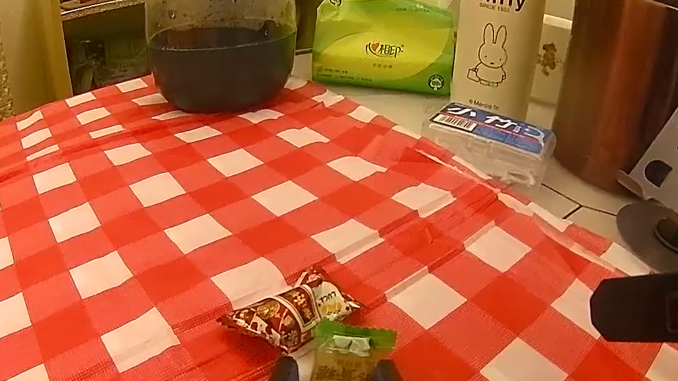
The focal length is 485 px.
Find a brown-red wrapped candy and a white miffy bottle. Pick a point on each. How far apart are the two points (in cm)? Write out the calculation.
Brown-red wrapped candy: at (290, 314), depth ~ 18.0 cm
White miffy bottle: at (501, 12), depth ~ 30.9 cm
Offset across the image ~ 24.2 cm
Depth offset = 30.9 - 18.0 = 12.9 cm
Distance = sqrt(offset across the image**2 + depth offset**2) = sqrt(24.2**2 + 12.9**2) = 27.4 cm
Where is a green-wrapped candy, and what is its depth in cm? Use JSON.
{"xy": [342, 371], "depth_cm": 15.3}
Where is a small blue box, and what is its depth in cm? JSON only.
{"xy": [491, 138], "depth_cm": 28.6}
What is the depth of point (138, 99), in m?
0.401
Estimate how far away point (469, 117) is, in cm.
31.1
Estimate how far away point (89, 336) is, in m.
0.180
